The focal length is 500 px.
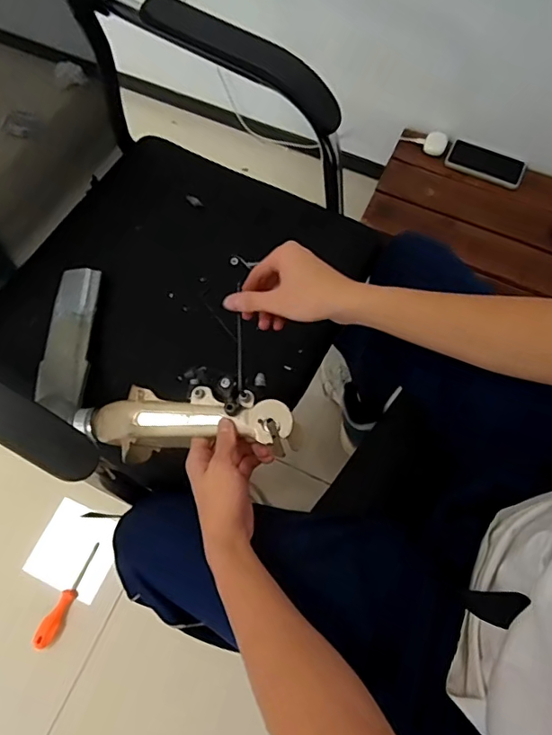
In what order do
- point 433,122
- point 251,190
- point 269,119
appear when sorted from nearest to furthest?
point 251,190
point 433,122
point 269,119

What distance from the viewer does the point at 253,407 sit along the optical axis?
1.770 feet

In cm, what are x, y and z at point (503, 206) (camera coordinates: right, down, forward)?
(49.2, -34.8, 108.7)

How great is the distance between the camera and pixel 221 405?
0.541 m

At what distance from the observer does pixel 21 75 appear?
4.831ft

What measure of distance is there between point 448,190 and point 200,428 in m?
0.862

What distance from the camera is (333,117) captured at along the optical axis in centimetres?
61.8

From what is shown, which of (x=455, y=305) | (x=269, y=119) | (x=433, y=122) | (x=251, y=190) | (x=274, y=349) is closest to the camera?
(x=455, y=305)

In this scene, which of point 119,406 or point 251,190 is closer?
point 119,406

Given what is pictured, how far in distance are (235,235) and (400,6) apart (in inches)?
19.82

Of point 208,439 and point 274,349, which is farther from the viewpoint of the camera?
point 274,349

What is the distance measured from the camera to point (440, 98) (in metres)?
1.055

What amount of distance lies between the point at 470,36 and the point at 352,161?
1.655 ft

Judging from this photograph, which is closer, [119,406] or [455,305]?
[455,305]

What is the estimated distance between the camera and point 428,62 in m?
0.974

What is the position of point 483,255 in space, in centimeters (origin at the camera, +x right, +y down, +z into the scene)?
(43.7, -23.6, 106.3)

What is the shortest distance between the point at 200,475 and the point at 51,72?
148.2cm

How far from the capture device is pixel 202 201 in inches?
30.17

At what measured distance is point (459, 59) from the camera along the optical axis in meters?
0.923

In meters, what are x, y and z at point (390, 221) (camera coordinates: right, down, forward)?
(0.246, -0.313, 1.081)

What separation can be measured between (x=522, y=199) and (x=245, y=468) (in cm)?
91.5

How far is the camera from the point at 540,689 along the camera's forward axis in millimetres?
299

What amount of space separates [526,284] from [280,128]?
748 millimetres
